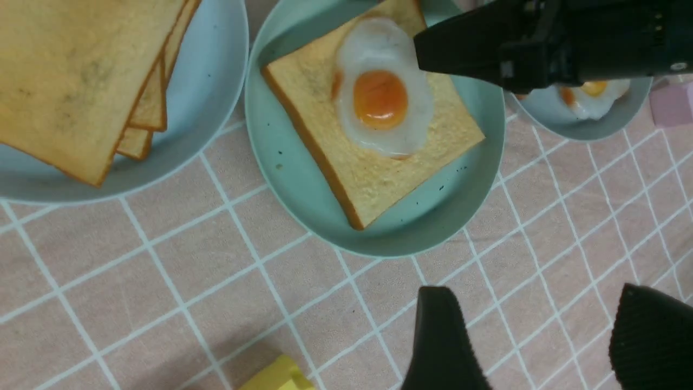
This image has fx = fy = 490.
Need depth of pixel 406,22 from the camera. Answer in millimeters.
319 mm
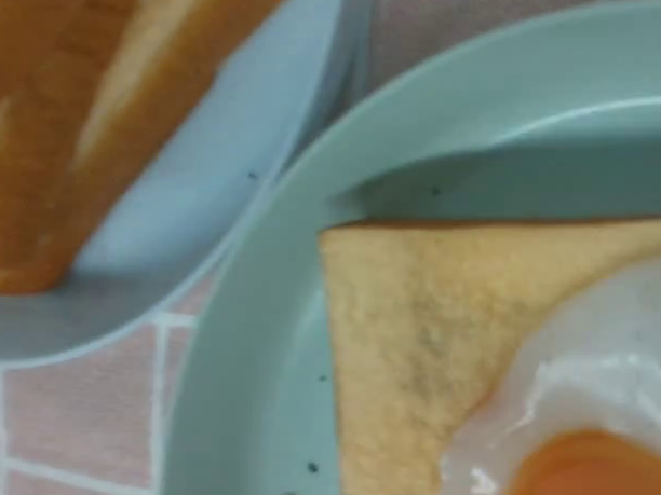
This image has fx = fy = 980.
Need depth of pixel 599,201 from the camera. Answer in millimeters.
159 mm
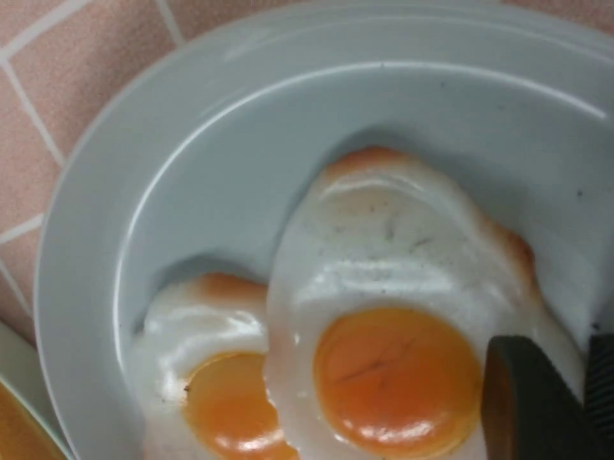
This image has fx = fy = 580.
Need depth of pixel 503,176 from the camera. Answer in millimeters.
109 mm
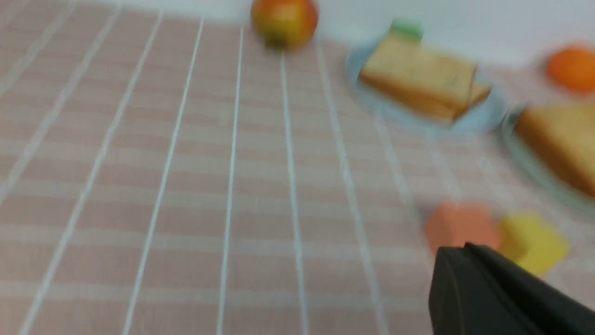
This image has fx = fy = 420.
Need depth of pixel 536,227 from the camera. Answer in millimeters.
293 mm
